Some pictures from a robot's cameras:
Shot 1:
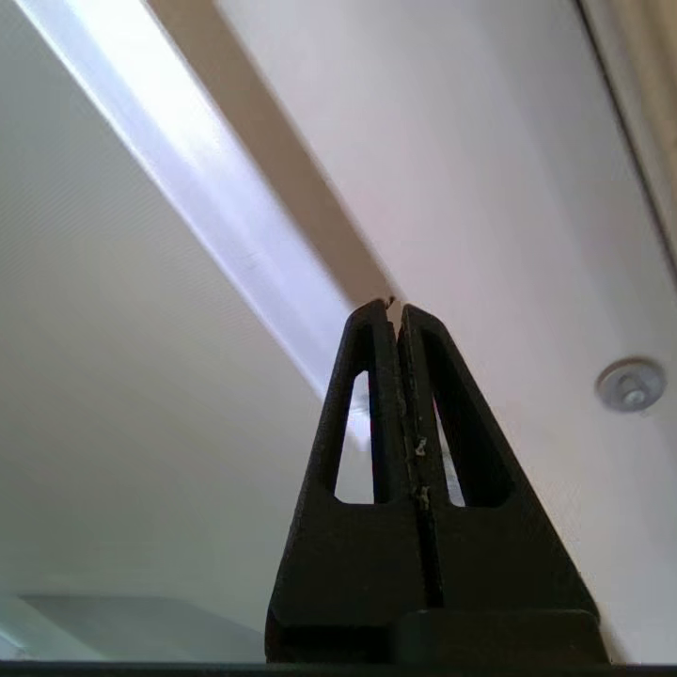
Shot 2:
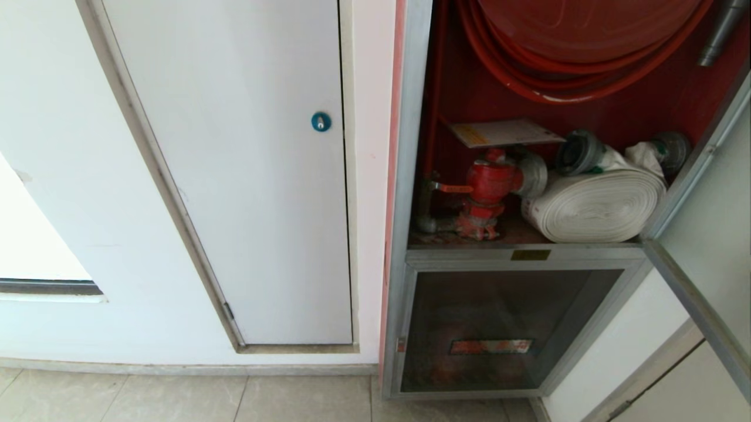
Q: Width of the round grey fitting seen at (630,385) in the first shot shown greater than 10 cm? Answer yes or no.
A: no
